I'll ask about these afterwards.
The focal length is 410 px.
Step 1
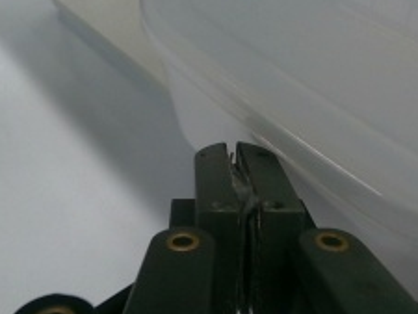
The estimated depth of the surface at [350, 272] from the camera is 0.065 m.
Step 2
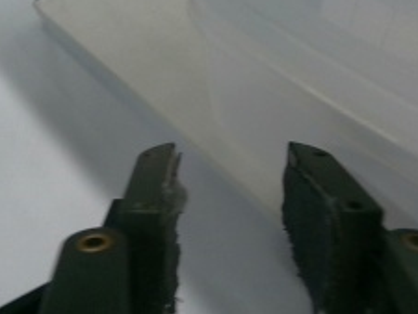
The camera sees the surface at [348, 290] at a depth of 0.080 m.
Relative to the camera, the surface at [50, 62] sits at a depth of 0.233 m.
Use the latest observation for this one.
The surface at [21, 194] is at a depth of 0.184 m.
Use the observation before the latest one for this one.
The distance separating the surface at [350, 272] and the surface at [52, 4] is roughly 0.262 m.
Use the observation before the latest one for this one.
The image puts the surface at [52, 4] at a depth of 0.262 m.
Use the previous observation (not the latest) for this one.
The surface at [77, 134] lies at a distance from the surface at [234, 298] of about 0.141 m.
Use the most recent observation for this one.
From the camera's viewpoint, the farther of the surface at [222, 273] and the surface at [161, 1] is the surface at [161, 1].
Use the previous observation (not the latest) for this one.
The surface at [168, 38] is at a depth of 0.136 m.
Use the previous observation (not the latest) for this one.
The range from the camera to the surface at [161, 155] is 0.184 m.
